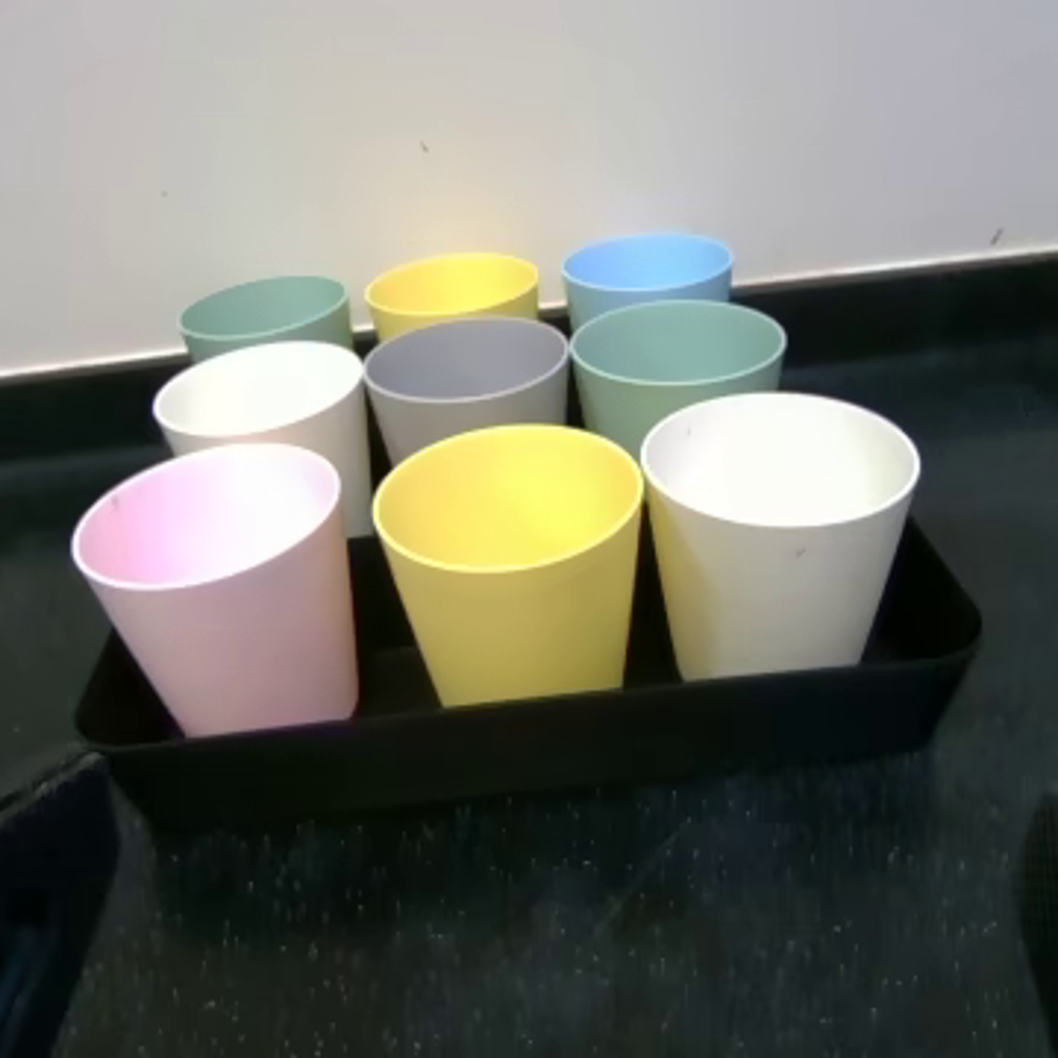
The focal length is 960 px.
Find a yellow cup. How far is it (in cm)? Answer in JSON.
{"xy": [509, 504], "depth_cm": 29.9}
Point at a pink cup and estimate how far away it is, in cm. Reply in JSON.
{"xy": [207, 542], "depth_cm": 30.3}
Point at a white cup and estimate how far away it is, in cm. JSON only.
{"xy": [777, 468], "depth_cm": 29.5}
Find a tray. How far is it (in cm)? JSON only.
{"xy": [409, 753], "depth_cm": 27.3}
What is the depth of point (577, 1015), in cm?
23.1
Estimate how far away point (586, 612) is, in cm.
25.8
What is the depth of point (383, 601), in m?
0.339
